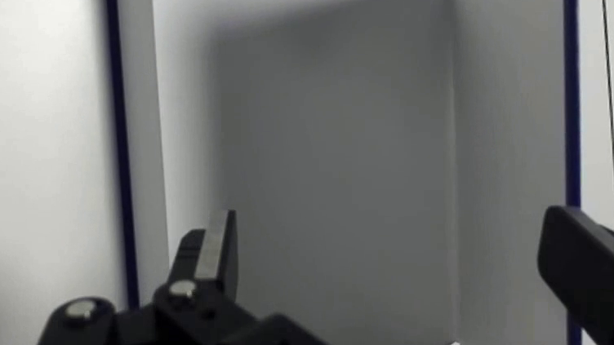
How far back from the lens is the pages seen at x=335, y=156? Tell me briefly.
0.322 m.
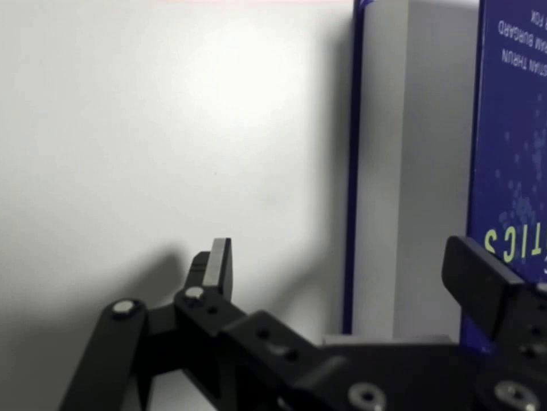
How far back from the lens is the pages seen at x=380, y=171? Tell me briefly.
0.199 m.
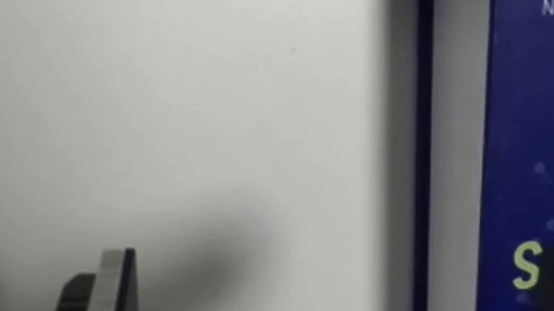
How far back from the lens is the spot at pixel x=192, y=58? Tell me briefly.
0.220 m.
